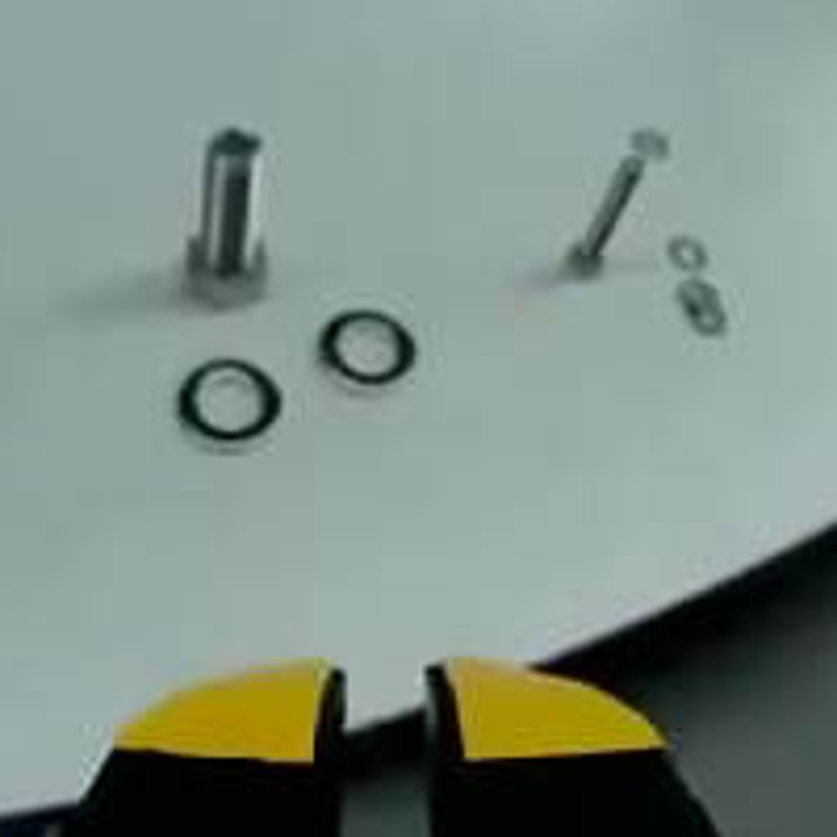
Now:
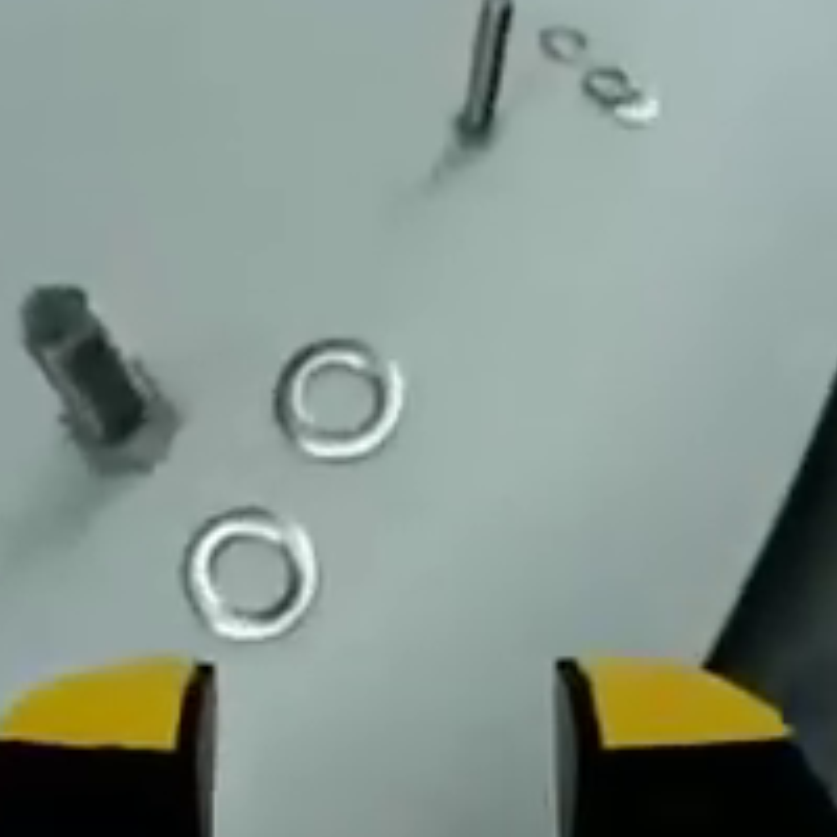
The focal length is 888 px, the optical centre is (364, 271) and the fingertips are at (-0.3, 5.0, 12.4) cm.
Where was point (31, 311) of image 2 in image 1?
[222, 132]
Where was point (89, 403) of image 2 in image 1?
[219, 228]
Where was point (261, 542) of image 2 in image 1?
[255, 394]
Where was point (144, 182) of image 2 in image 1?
[341, 158]
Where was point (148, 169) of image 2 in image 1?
[349, 153]
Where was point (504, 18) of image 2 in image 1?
[635, 177]
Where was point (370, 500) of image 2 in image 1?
[347, 419]
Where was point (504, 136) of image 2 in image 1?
[603, 280]
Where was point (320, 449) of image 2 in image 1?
[336, 373]
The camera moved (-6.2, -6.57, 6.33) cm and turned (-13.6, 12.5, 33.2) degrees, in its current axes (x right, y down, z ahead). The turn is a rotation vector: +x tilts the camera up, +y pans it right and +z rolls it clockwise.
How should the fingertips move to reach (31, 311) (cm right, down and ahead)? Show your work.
Same point in image 1: (222, 132)
Lens distortion: significant, but it mostly cancels in the depth
Corrected for the turn = (222, 132) rotated by (13.6, -12.5, -33.2) degrees = (-118, 74)
Disparity in y = 74 - 311 = -237 px
Pixels from centre = 74 - 271 = -197 px
Depth = (focal length × move down - pixels from centre × move ahead) / disparity = (888 × (-6.57) - (-197) × 6.33) / (-237) = (-5834.16 - (-1247.01)) / (-237) = -4587.15 / (-237) = 19.4 cm
Right of the camera ≈ -7.6 cm
Down from the camera ≈ 0.9 cm
From the fingertips = (right, down, depth) - fingertips = (-7.6, 0.9, 19.4) - (-0.3, 5.0, 12.4) = (-7.3, -4.1, 7.0) cm
Between the fingers? no
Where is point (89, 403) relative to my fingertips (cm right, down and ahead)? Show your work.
Same point in image 1: (219, 228)
Lens distortion: small
Corrected for the turn = (219, 228) rotated by (13.6, -12.5, -33.2) degrees = (-51, 167)
Disparity in y = 167 - 403 = -236 px
Pixels from centre = 167 - 271 = -104 px
Depth = (focal length × move down - pixels from centre × move ahead) / disparity = (888 × (-6.57) - (-104) × 6.33) / (-236) = (-5834.16 - (-658.32)) / (-236) = -5175.84 / (-236) = 21.9 cm
Right of the camera ≈ -7.1 cm
Down from the camera ≈ 3.4 cm
From the fingertips = (right, down, depth) - fingertips = (-7.1, 3.4, 21.9) - (-0.3, 5.0, 12.4) = (-6.8, -1.6, 9.5) cm
Between the fingers? no
